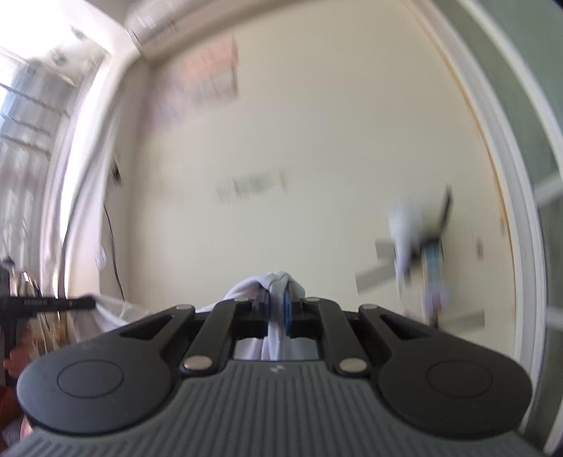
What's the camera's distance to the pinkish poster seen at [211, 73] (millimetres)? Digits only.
998
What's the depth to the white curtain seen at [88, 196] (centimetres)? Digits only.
99.8
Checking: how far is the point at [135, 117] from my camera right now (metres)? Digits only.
1.129
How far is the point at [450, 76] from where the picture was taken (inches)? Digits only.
23.8
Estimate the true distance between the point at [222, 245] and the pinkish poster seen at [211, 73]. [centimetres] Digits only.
75.7
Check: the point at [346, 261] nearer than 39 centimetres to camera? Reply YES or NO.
NO
